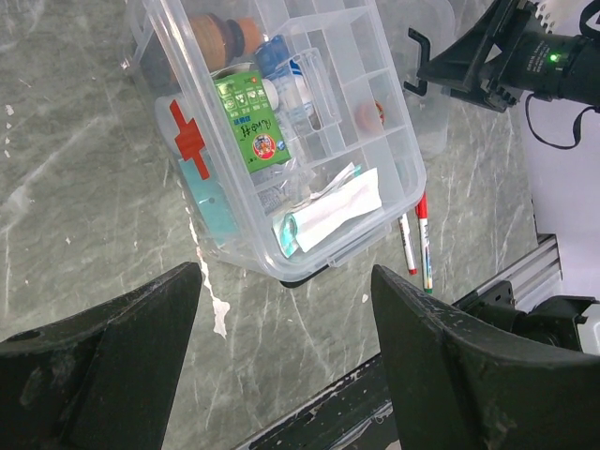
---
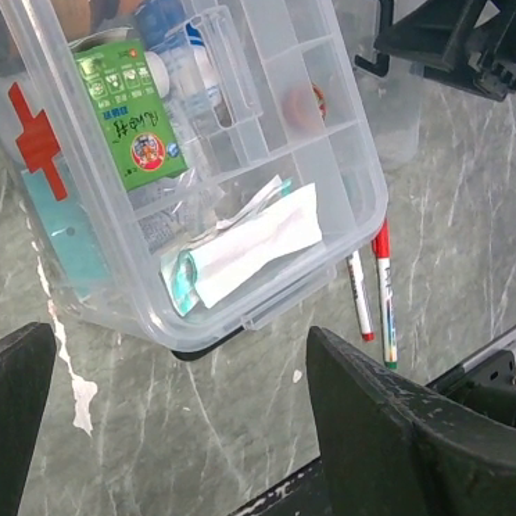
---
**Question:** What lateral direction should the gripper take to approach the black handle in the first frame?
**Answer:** right

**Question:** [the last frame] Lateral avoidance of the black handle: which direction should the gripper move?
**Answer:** left

